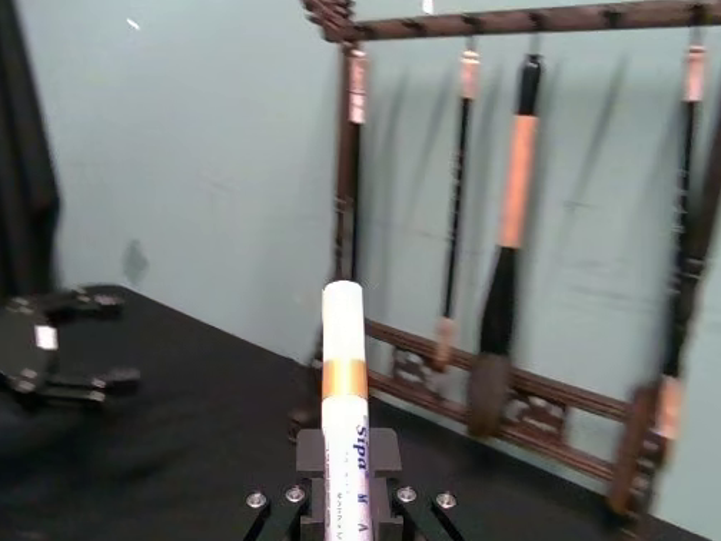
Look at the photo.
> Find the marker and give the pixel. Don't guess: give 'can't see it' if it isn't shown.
(345, 417)
